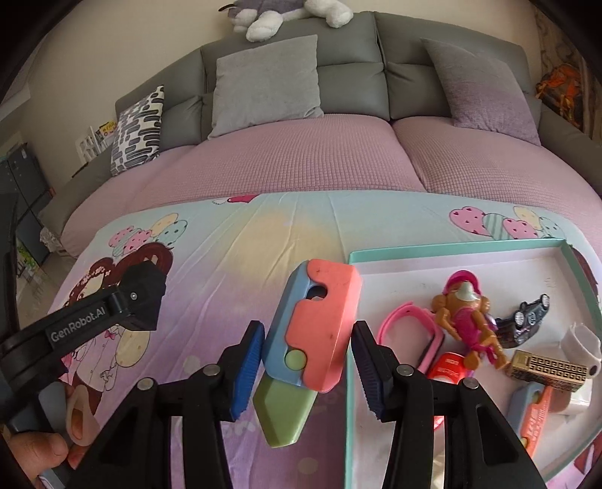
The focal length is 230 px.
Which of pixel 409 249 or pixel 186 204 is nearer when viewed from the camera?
pixel 409 249

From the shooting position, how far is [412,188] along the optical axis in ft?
1.135

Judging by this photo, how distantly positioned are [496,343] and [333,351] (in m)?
0.110

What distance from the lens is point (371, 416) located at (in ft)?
0.427

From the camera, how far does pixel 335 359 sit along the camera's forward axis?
10.1 cm

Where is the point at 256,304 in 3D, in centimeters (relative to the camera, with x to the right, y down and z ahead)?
(-4.5, 3.6, 21.2)

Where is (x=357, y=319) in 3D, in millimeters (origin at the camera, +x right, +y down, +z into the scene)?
(43, 45, 184)

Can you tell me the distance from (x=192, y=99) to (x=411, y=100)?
3.043 ft

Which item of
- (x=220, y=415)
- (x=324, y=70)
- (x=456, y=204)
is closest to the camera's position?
(x=220, y=415)

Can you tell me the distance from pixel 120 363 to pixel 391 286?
303 mm

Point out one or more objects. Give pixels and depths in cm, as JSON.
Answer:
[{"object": "teal tray", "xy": [452, 250], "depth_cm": 18.1}]

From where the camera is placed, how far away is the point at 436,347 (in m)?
0.135

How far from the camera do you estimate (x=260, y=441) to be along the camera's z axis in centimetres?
13.2

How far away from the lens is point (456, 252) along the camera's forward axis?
7.15 inches

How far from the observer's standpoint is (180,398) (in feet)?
0.212

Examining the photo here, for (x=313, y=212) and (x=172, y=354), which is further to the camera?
(x=313, y=212)

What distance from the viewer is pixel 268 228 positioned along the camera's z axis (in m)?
0.277

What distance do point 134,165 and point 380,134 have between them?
1018 mm
